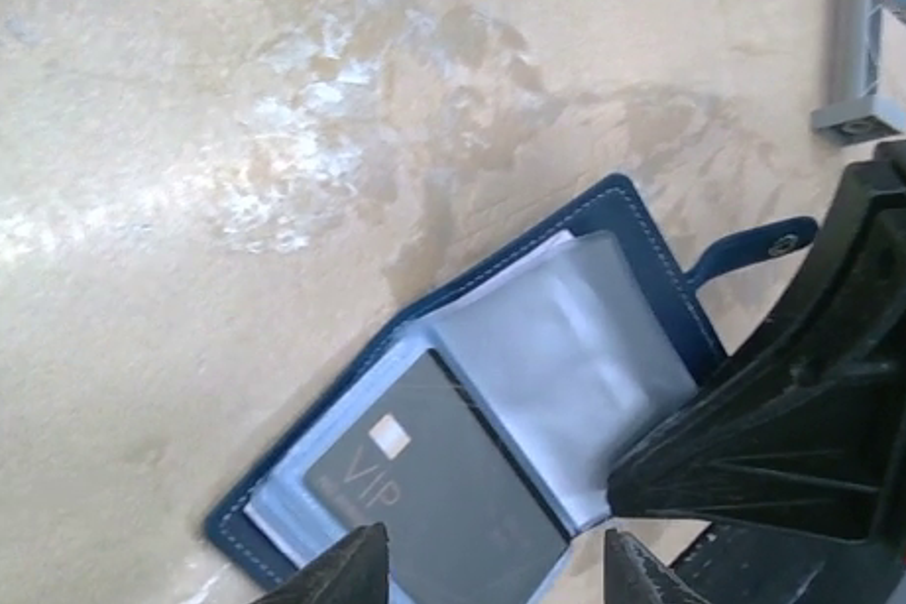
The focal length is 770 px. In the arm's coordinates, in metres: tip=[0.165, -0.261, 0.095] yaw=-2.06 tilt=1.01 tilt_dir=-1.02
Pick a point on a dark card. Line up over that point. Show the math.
Dark card: at (419, 465)
Spot straight below the gripper: (327, 504)
Error right in the picture: about 0.029 m
Error up in the picture: about 0.009 m
Picture right, in the arm's axes = (cos(yaw), sin(yaw)) = (cos(-2.06), sin(-2.06)) = (-0.470, -0.883)
Picture up, in the arm's axes = (-sin(yaw), cos(yaw)) = (0.883, -0.470)
Move = error right * picture right + error up * picture up = 0.029 * (-0.470, -0.883) + 0.009 * (0.883, -0.470) = (-0.006, -0.030) m
New position = tip + move = (0.165, -0.261) + (-0.006, -0.030) = (0.159, -0.291) m
Distance to move = sqrt((-0.006)^2 + (-0.030)^2) = 0.031 m
Lined up before moving (within 0.02 m)? 0.031 >= 0.02, so no
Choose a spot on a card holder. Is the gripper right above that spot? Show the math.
Card holder: at (262, 510)
Spot straight below the gripper: (327, 504)
Error right in the picture: about -0.015 m
Error up in the picture: about -0.001 m
Picture right, in the arm's axes = (cos(yaw), sin(yaw)) = (cos(-2.06), sin(-2.06)) = (-0.470, -0.883)
Picture up, in the arm's axes = (-sin(yaw), cos(yaw)) = (0.883, -0.470)
Move = error right * picture right + error up * picture up = -0.015 * (-0.470, -0.883) + (-0.001) * (0.883, -0.470) = (0.006, 0.014) m
New position = tip + move = (0.165, -0.261) + (0.006, 0.014) = (0.171, -0.247) m
Distance to move = sqrt(0.006^2 + 0.014^2) = 0.015 m
Lined up (within 0.02 m)? 0.015 < 0.02, so yes
